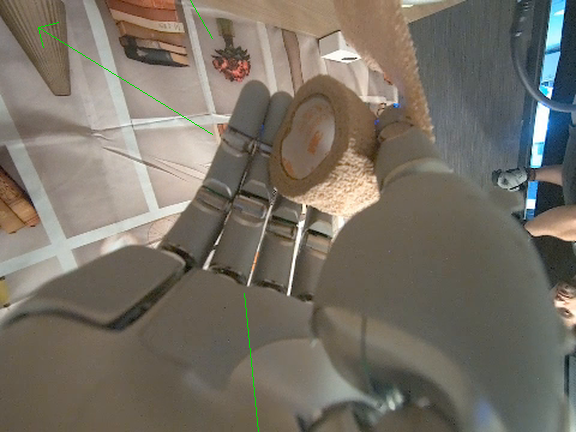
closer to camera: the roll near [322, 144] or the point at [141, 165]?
roll near [322, 144]
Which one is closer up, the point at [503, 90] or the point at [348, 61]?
point at [348, 61]
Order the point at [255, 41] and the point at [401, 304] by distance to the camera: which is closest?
point at [401, 304]
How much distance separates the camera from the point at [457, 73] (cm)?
159.0
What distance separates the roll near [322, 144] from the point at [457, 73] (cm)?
194.0
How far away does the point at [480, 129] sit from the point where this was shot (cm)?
159.2
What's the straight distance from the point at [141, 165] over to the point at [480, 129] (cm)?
183.7
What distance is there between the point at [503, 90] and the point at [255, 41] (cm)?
155.4
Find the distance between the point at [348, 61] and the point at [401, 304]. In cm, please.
96.2
